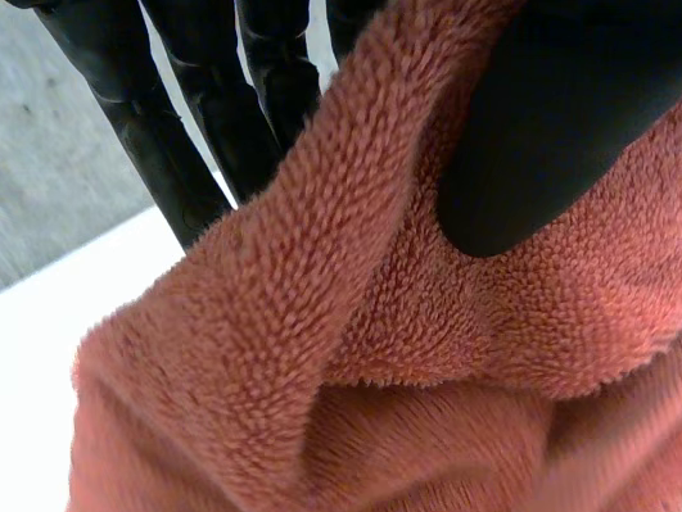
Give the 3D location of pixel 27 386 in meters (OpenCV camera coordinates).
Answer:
(-0.188, 0.079, 0.302)

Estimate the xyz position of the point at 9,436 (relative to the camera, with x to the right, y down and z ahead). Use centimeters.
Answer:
(-17.0, 9.3, 25.8)

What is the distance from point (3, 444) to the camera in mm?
253

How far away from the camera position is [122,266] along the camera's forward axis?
445 mm

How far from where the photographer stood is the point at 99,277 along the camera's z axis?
44.0 cm

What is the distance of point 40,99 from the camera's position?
53.2 centimetres

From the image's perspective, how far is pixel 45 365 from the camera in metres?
0.320

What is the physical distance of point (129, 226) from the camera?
1.892 ft

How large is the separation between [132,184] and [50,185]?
0.089 meters

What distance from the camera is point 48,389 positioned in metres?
0.289

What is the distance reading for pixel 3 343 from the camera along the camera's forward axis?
384 millimetres

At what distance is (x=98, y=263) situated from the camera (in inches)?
19.08

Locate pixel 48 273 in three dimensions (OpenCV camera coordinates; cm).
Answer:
(-30.2, 1.9, 52.0)
